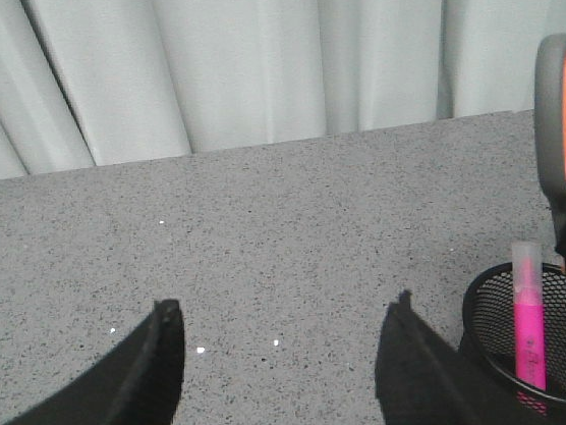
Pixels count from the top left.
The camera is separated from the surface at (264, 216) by 485 mm.
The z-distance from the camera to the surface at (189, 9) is 488 mm.
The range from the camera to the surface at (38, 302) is 424 mm.
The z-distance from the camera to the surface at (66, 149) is 535 mm.
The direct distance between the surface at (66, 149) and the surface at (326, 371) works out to 361 mm.
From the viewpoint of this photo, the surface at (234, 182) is 526 mm away.
